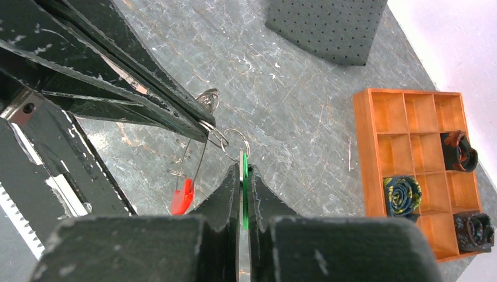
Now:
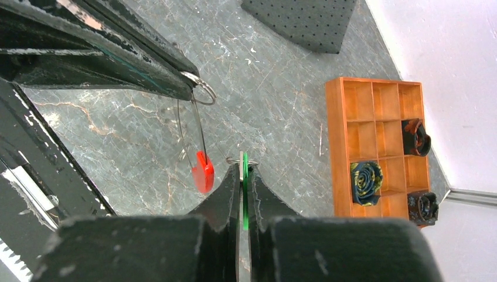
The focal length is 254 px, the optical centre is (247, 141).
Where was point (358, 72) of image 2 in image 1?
[388, 84]
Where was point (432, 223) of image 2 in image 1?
[488, 249]
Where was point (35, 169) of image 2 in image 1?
[73, 177]
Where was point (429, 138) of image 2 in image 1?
[475, 152]
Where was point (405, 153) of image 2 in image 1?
[447, 168]
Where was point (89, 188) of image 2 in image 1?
[120, 197]
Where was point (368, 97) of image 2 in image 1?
[400, 108]
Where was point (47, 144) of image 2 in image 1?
[85, 154]
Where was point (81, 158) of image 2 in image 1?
[113, 168]
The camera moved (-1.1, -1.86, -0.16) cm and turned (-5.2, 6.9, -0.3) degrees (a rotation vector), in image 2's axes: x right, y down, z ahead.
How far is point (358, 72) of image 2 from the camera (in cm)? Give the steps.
Match in image 1: (388, 84)
Lens distortion: small
With the camera's turn undone = (388, 84) rotated by (5.2, -6.9, 0.3) degrees = (353, 64)
Parallax in y = 64 − 72 = -8 px, too small to triangulate
Depth by eye ≈ 59.3 cm
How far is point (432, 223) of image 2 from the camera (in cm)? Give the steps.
Match in image 1: (488, 249)
Lens distortion: small
With the camera's turn undone = (488, 249) rotated by (5.2, -6.9, 0.3) degrees = (429, 215)
Parallax in y = 215 − 223 = -8 px, too small to triangulate
Depth by eye ≈ 55.4 cm
